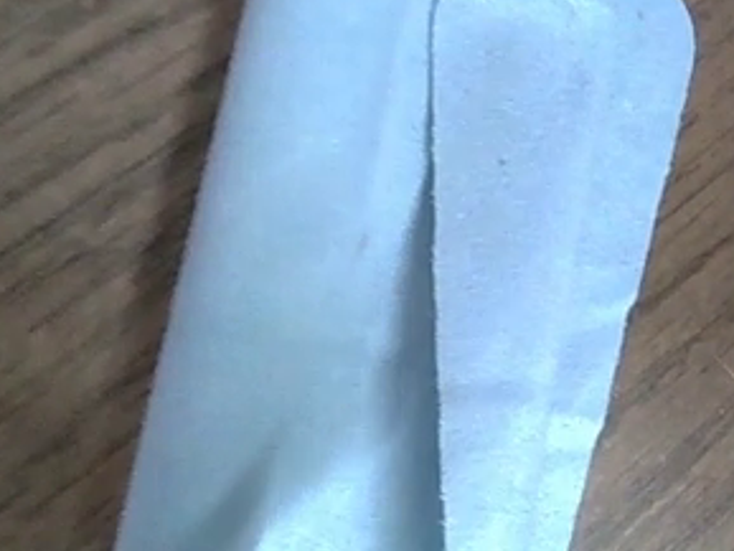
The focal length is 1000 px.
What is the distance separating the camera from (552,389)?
13.4cm

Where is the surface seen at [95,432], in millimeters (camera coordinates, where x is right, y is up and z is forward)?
(-31, -18, 117)

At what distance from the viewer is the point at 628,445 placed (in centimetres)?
14.2

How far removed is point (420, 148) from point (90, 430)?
0.171ft

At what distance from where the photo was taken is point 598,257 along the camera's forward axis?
0.137 meters

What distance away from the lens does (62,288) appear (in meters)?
0.115

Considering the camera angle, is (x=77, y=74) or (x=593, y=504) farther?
(x=593, y=504)

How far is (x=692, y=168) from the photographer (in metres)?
0.143

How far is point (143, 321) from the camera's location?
11.8 cm

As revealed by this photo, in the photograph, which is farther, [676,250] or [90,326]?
[676,250]

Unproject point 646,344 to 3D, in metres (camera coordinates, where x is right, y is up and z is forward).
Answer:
(0.041, -0.010, 0.142)

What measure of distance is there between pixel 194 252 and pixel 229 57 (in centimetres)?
2.4

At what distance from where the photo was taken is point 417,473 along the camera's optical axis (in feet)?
0.422

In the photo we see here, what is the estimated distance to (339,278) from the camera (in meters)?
0.122

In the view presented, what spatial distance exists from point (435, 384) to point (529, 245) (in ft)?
0.074

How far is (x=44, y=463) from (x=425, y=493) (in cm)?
4.7

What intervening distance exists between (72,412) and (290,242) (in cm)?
3.1

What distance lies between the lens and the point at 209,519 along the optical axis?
0.116 metres

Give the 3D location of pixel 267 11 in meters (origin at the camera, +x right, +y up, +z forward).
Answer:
(-0.011, 0.029, 0.115)

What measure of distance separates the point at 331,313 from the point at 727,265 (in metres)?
0.063
